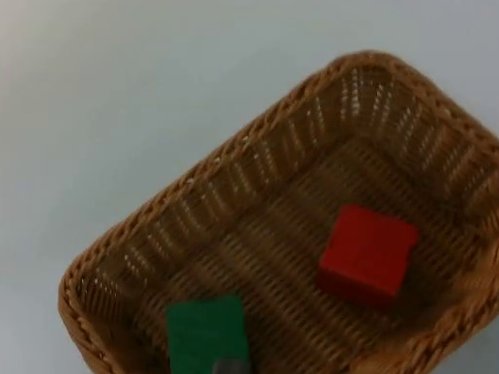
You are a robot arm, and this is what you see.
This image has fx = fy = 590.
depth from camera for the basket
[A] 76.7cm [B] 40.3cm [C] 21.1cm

[B]

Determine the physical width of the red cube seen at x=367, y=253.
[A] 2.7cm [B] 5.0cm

[B]

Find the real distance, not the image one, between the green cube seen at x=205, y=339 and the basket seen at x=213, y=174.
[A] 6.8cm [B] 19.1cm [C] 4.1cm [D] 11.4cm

[D]

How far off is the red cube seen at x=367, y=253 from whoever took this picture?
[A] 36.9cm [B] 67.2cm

[A]

